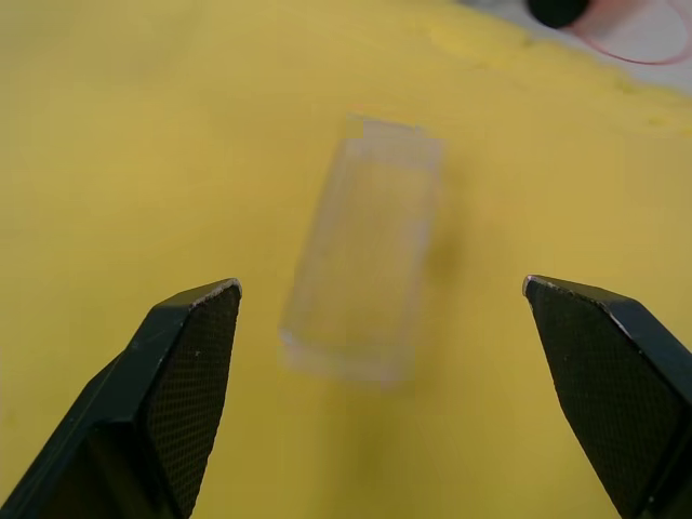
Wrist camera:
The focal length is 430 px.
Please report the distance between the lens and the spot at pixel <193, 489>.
Around 7.1 centimetres
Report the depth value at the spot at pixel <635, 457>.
Around 6.5 centimetres
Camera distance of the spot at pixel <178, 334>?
Around 6.7 centimetres
